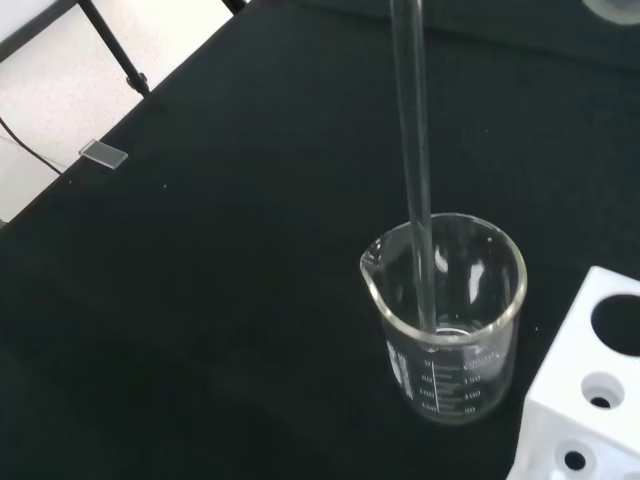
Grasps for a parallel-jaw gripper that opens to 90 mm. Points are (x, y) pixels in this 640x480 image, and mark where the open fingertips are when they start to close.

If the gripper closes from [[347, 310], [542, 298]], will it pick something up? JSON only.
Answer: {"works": true}

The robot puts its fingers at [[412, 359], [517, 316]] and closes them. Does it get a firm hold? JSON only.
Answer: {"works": false, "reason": "too_narrow"}

